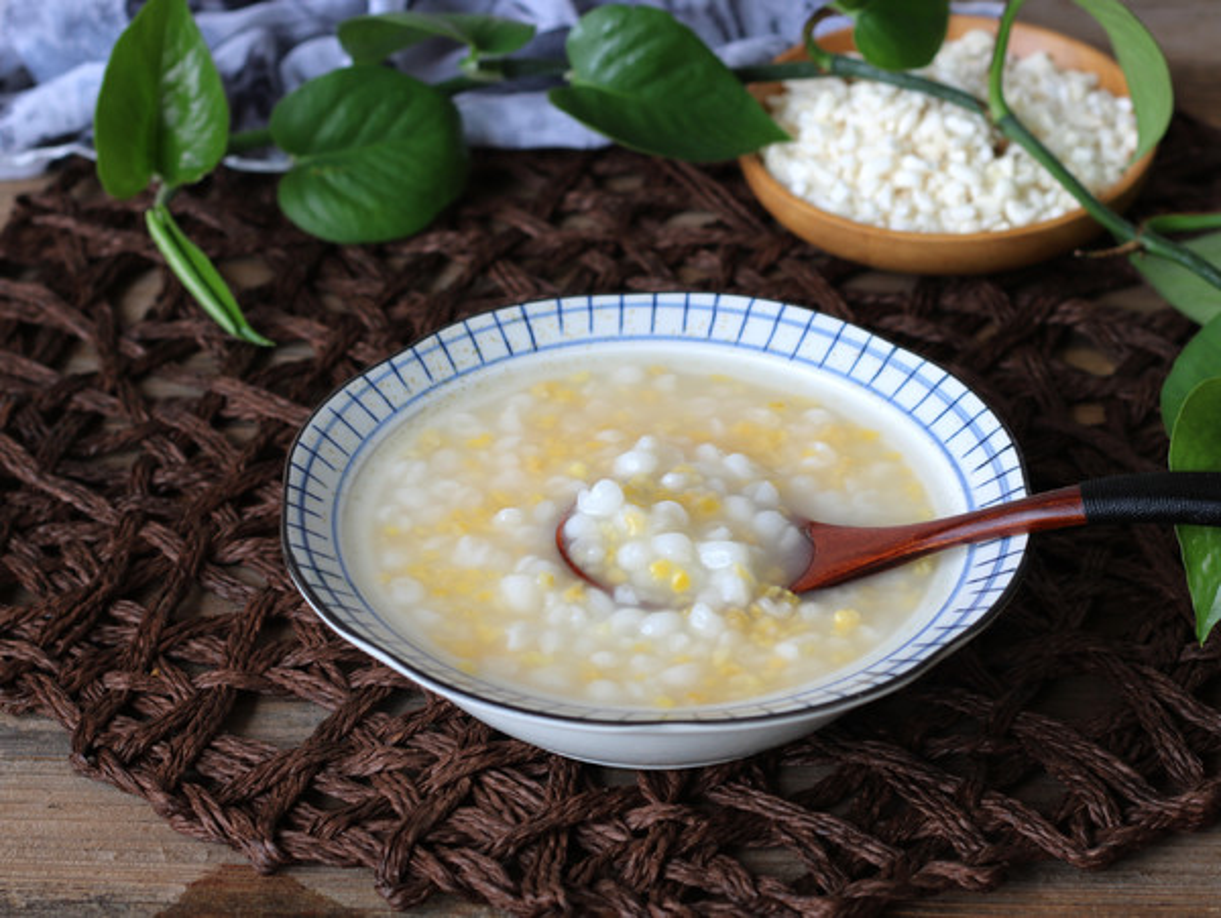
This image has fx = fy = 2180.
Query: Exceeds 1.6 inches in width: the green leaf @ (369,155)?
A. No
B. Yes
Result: B. Yes
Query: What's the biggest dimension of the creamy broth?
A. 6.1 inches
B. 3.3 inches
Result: A. 6.1 inches
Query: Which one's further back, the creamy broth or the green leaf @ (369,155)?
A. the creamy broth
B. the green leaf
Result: B. the green leaf
